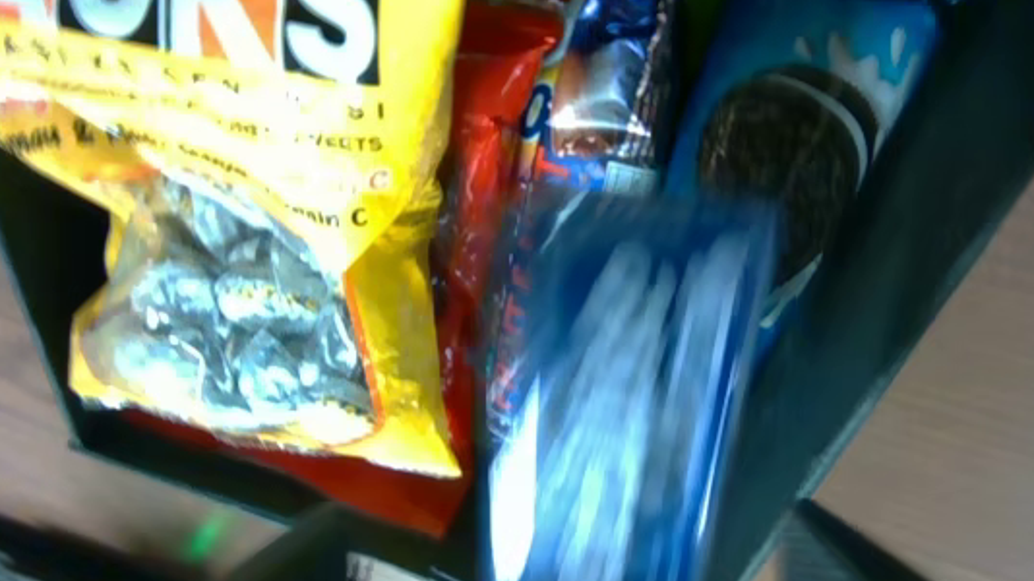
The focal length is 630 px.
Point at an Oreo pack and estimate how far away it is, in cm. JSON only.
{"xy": [823, 45], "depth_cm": 11.3}
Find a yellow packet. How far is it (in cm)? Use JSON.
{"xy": [119, 74], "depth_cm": 10.2}
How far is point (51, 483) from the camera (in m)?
0.38
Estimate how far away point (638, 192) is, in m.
0.14
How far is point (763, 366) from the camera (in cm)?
16.0
